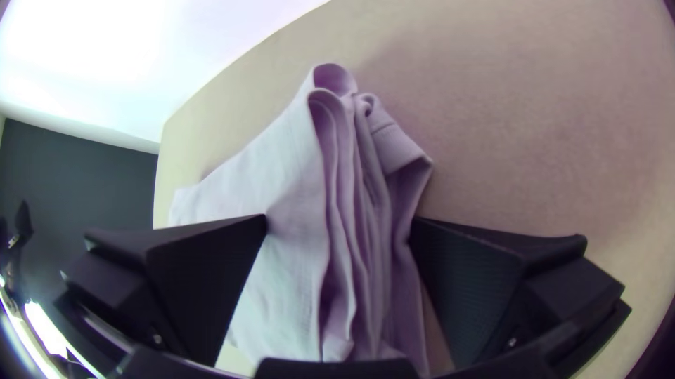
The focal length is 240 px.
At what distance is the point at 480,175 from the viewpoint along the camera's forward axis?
0.312ft

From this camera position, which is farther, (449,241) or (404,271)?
(404,271)

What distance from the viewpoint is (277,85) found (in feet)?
0.675

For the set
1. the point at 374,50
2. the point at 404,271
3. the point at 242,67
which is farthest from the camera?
the point at 242,67

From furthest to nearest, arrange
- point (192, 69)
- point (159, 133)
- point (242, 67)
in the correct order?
point (159, 133) → point (192, 69) → point (242, 67)

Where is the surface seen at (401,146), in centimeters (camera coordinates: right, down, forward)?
(2.7, -0.6, 9.7)

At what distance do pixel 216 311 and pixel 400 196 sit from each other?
88 mm

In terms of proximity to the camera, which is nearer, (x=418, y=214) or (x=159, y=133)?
(x=418, y=214)

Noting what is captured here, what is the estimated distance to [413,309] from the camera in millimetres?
90

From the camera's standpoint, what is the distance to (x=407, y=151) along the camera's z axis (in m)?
0.096

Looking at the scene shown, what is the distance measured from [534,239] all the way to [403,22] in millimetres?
140

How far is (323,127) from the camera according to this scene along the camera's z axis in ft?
0.316

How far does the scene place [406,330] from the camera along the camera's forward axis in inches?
3.48

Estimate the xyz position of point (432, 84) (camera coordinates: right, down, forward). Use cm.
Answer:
(5.0, -4.0, 11.6)

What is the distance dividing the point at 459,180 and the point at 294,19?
21.7 centimetres

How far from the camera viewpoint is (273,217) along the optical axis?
10.4 centimetres

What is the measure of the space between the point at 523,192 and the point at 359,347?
3.80 inches

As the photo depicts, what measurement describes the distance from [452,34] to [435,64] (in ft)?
0.073

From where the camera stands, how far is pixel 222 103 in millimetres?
284

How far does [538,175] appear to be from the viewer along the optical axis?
7.7 cm

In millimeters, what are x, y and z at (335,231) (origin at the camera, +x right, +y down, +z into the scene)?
(0, 26, 86)

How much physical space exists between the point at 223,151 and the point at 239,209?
0.153 m

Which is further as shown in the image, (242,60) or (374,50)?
(242,60)
